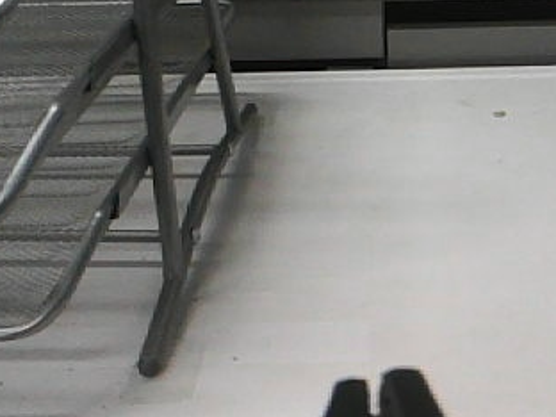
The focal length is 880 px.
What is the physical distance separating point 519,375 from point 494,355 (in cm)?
1.6

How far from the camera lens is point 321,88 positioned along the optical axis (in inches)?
26.25

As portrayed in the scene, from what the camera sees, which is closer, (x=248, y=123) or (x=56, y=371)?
(x=56, y=371)

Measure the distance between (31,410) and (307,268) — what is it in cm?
14.9

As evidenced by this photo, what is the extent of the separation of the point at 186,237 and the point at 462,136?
21.7 cm

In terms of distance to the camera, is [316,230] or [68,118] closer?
[68,118]

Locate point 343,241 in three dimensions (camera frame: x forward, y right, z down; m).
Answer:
(0.479, 0.036, 0.018)

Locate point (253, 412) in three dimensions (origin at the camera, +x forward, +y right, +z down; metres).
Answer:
(0.372, -0.010, 0.085)

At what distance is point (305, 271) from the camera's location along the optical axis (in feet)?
1.50

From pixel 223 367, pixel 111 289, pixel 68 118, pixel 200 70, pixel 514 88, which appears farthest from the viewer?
pixel 514 88

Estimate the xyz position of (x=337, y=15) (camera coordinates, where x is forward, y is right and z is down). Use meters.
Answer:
(0.681, 0.046, -0.150)

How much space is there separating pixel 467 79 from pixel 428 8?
71 mm

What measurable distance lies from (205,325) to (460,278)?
0.13 metres

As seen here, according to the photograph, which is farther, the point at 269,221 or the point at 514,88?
the point at 514,88

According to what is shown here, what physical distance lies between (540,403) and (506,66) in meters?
0.38

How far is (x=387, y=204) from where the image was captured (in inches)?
20.12

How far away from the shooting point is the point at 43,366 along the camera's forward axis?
41.1cm

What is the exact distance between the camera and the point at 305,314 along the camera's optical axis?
16.75 inches

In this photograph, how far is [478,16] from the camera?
68.6 cm

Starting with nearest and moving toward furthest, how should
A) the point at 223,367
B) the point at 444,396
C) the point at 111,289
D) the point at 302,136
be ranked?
the point at 444,396, the point at 223,367, the point at 111,289, the point at 302,136

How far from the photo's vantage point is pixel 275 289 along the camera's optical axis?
44.7 centimetres

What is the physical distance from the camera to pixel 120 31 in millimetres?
394

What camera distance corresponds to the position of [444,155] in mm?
555
